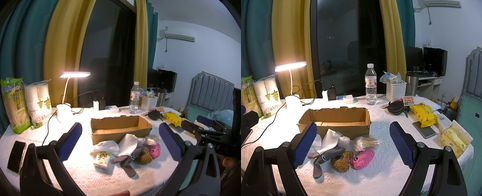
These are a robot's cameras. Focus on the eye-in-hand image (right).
[INFO] the cardboard box at column 335, row 120 z-depth: 45.4 cm
[INFO] range to point column 329, row 172: 24.1 cm
[INFO] camera range to point column 435, row 134: 33.9 cm
[INFO] point column 359, row 168 range from camera: 24.4 cm
[INFO] sensor-to-point column 375, row 139 distance: 31.8 cm
